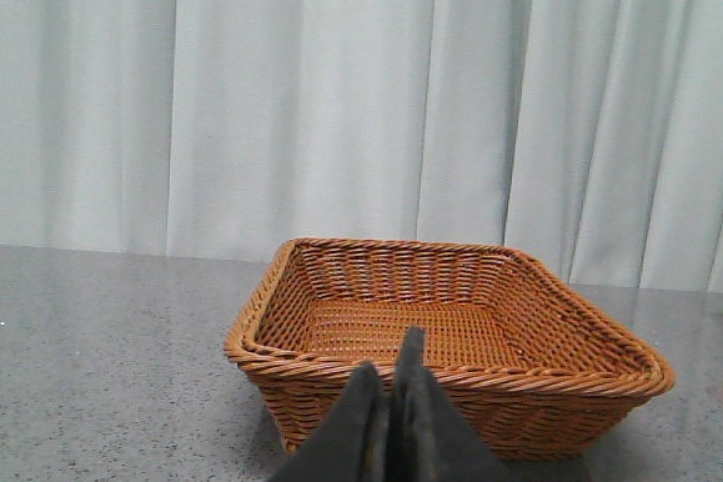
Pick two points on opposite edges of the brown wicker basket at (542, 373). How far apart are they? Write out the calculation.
Real size ≈ 24.1 cm
Opposite edges: (226, 341), (662, 357)
Size in pixels = √((662 - 226)² + (357 - 341)²) = 436 px
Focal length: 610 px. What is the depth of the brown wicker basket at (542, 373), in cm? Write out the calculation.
Depth = focal length × real size / size in pixels = 610 × 24.1 / 436 = 33.7 cm
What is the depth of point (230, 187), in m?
0.773
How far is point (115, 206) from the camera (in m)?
0.774
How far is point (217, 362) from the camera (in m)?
0.465
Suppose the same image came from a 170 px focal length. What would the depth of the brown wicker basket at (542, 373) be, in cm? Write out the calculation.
Depth = focal length × real size / size in pixels = 170 × 24.1 / 436 = 9.4 cm
